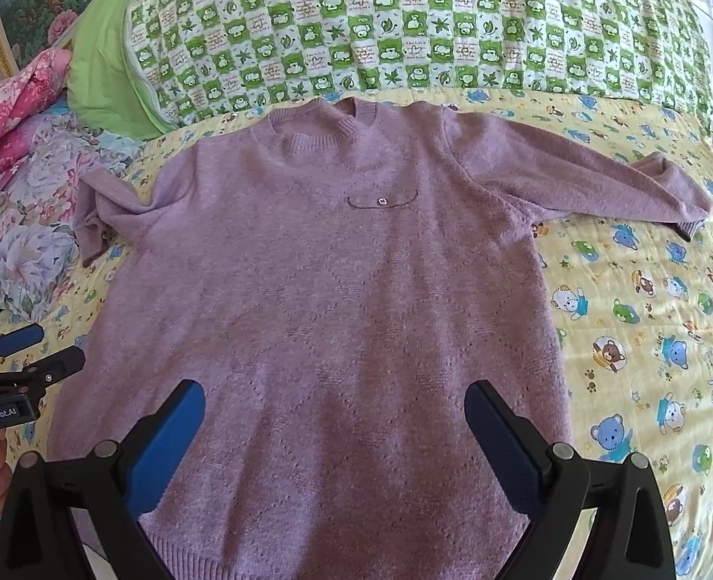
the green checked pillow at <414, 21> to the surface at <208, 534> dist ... 0.636 metres.
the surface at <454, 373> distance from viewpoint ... 0.200 metres.
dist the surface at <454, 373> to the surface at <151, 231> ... 0.395 metres.
